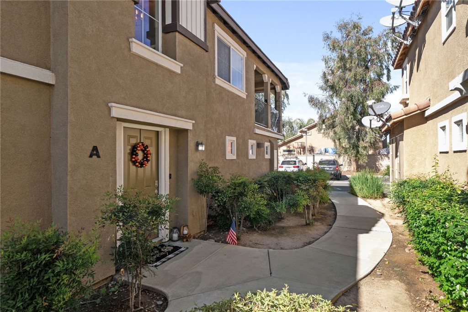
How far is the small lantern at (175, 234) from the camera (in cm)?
586.7
